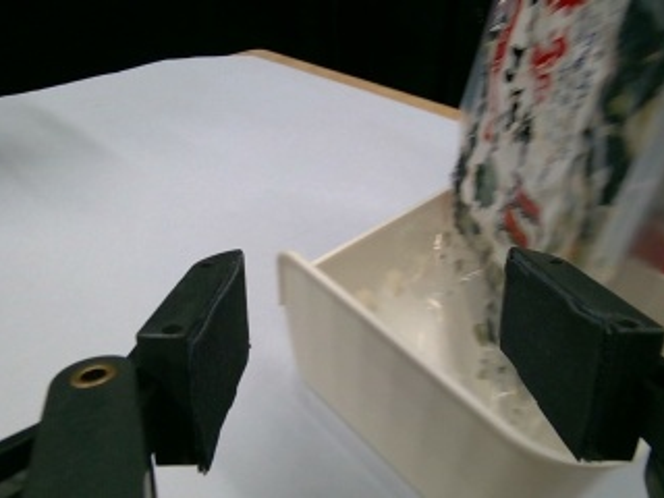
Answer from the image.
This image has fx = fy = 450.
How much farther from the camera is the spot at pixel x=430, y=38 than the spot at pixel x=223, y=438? about 1321 mm
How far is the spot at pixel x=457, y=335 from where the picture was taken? about 249 mm
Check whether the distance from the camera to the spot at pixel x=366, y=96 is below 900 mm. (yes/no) yes
